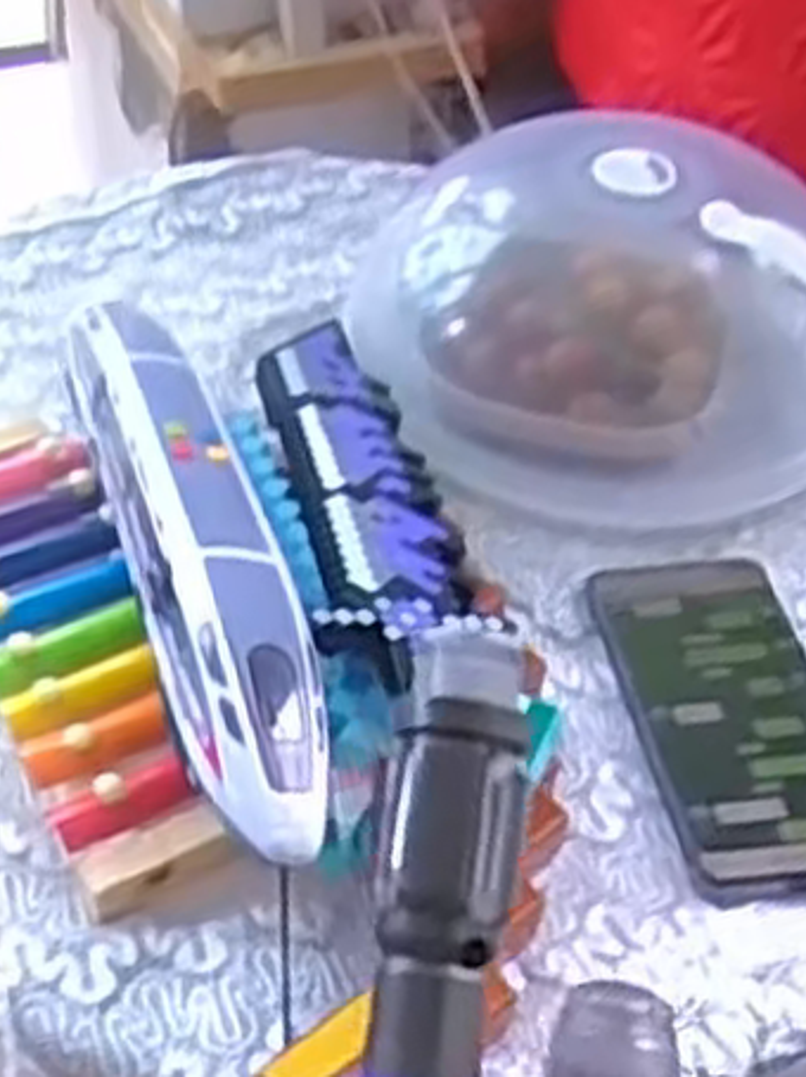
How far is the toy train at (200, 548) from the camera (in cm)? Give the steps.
Edges: (125, 302), (299, 864)
Real size ≈ 21.6 cm
Size in the image = √((299 - 125)² + (864 - 302)²) = 588 px
Focal length ≈ 1680 px
Depth = focal length × real size / size in the image = 1680 × 21.6 / 588 = 61.7 cm
